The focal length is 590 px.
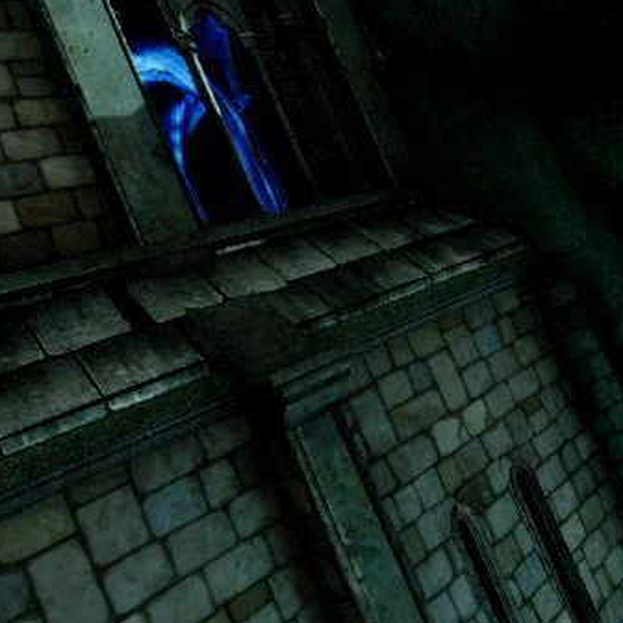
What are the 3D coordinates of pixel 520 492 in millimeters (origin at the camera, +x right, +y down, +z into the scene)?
(2250, 1933, 6108)

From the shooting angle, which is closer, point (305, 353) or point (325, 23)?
point (305, 353)

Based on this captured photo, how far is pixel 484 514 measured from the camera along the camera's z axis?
5847mm

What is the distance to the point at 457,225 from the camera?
23.1 ft

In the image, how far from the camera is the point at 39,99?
240 inches

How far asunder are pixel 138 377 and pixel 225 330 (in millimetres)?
793

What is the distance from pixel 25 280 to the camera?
5179 millimetres

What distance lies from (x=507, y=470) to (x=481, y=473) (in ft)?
1.21

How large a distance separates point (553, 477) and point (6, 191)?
6.17 meters

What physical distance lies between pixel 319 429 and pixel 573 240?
3.97 meters

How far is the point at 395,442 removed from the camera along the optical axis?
5.61 meters

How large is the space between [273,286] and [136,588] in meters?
2.63

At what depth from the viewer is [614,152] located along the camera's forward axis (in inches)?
248

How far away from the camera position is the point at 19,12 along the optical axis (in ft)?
20.5

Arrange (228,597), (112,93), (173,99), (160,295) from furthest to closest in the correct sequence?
1. (173,99)
2. (112,93)
3. (160,295)
4. (228,597)

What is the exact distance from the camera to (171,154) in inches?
238

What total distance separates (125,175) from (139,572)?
3.41 metres

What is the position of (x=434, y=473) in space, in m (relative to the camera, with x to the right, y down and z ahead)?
(1.23, 1.58, 5.72)

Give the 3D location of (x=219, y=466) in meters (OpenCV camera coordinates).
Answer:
(-0.67, 1.21, 4.86)

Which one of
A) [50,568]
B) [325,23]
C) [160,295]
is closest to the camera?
[50,568]

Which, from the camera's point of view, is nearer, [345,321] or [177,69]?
[345,321]

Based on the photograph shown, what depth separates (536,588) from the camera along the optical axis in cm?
588

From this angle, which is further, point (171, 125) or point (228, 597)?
point (171, 125)
